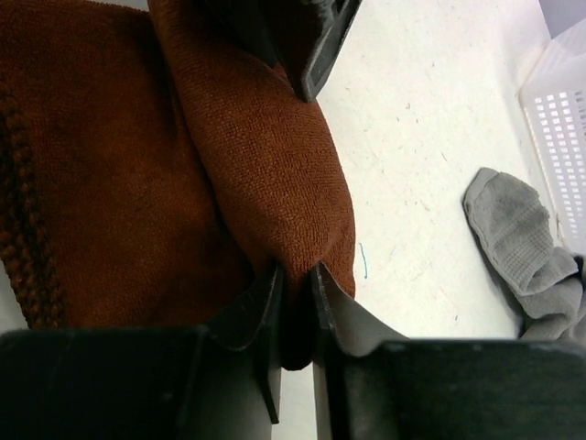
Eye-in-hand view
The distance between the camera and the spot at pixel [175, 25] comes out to 12 centimetres.
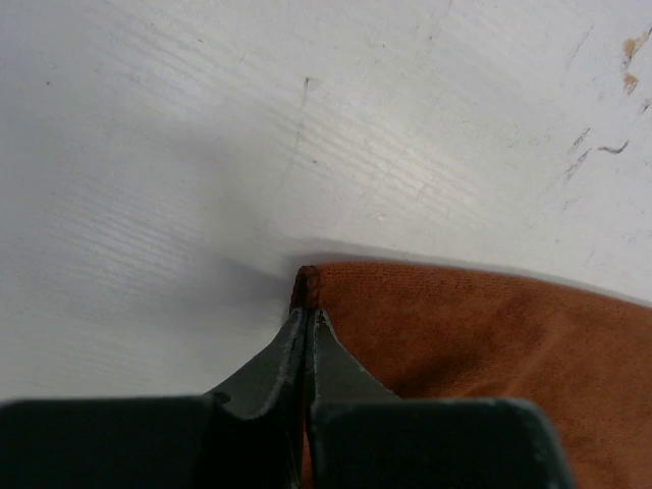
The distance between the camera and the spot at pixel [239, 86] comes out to 14 centimetres.
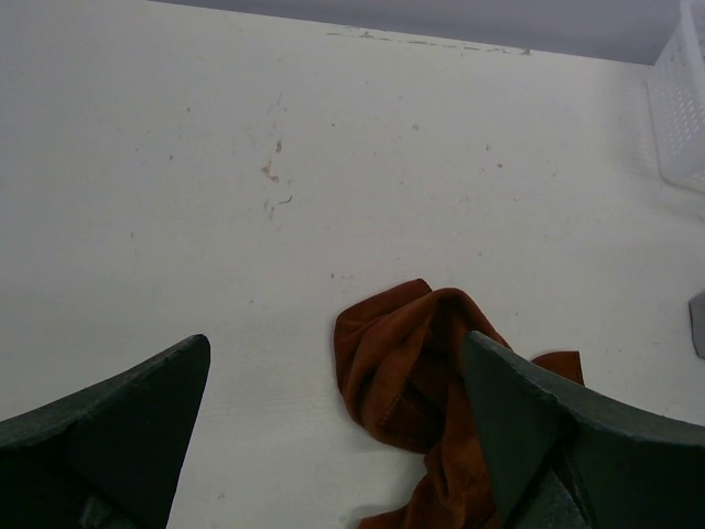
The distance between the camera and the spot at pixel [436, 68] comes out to 55 centimetres.
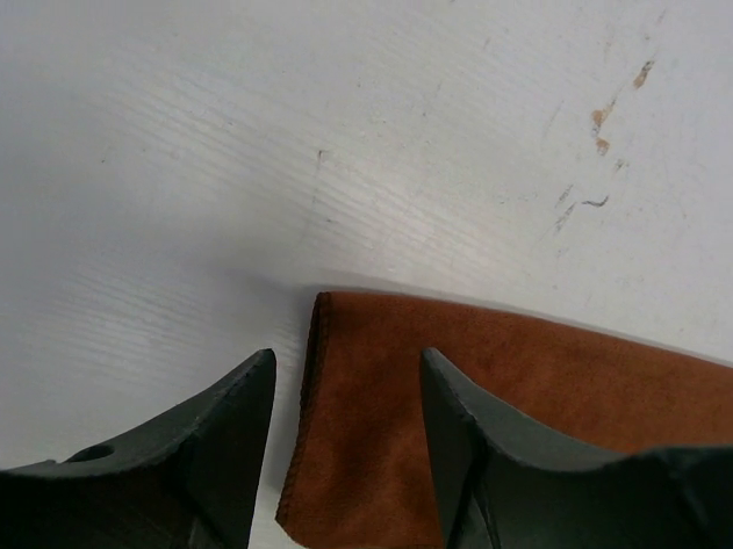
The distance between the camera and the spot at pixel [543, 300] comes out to 23 centimetres.
